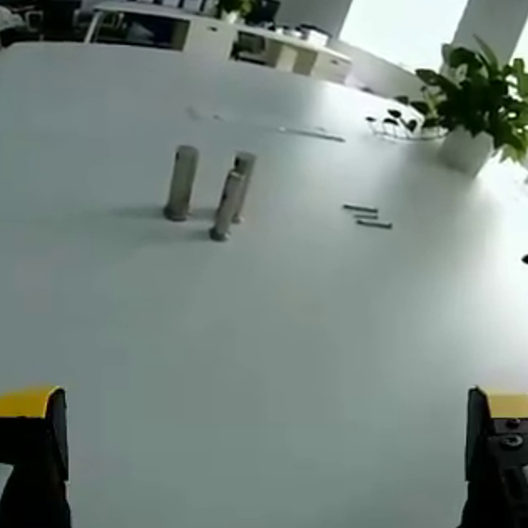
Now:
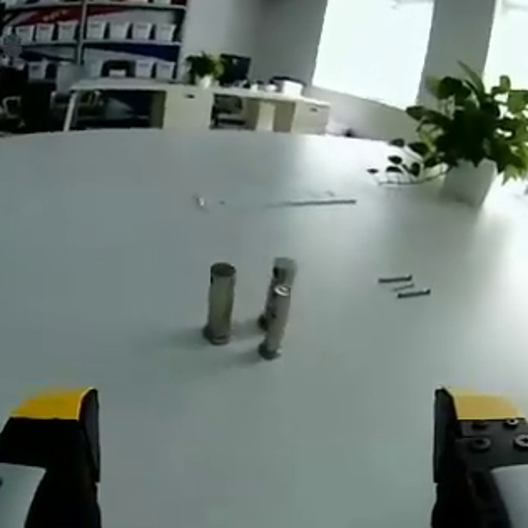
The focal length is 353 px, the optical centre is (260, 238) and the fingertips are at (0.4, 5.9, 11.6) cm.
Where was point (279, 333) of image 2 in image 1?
[229, 217]
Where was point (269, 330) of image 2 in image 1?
[221, 213]
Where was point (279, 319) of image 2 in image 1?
[230, 203]
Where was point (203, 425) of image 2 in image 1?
[139, 281]
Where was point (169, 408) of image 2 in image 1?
[114, 264]
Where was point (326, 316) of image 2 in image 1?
[283, 221]
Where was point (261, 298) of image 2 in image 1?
[220, 186]
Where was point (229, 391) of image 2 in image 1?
[172, 261]
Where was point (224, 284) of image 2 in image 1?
[186, 164]
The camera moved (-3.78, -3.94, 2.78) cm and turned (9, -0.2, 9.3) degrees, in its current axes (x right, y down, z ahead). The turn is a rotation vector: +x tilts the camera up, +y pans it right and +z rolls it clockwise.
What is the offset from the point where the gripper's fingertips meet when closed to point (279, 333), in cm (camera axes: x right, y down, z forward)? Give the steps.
Same point in image 1: (229, 217)
Lens distortion: small
Corrected for the turn = (229, 217) rotated by (-9, 0.2, -9.3) degrees = (232, 278)
Disparity in y = 278 - 333 = -55 px
Pixels from centre = 278 - 238 = 40 px
Depth = (focal length * move down - pixels from centre * move ahead) / disparity = (353 * (-3.94) - 40 * 2.78) / (-55) = (-1390.82 - 111.2) / (-55) = -1502.02 / (-55) = 27.3 cm
Right of the camera ~ 1.5 cm
Down from the camera ~ 7.5 cm
Offset = (right, down, depth) - fingertips = (1.5, 7.5, 27.3) - (0.4, 5.9, 11.6) = (1.1, 1.6, 15.7) cm
Between the fingers? no
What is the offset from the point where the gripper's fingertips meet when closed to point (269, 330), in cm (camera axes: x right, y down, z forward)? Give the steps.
Same point in image 1: (221, 213)
Lens distortion: small
Corrected for the turn = (221, 213) rotated by (-9, 0.2, -9.3) degrees = (223, 275)
Disparity in y = 275 - 330 = -55 px
Pixels from centre = 275 - 238 = 37 px
Depth = (focal length * move down - pixels from centre * move ahead) / disparity = (353 * (-3.94) - 37 * 2.78) / (-55) = (-1390.82 - 102.86) / (-55) = -1493.68 / (-55) = 27.2 cm
Right of the camera = (x - centre x) * depth / focal length = (269 - 260) * 27.2 / 353 = 0.7 cm
Down from the camera = (y - centre y) * depth / focal length = (330 - 238) * 27.2 / 353 = 7.1 cm
Offset = (right, down, depth) - fingertips = (0.7, 7.1, 27.2) - (0.4, 5.9, 11.6) = (0.3, 1.2, 15.6) cm
Between the fingers? no
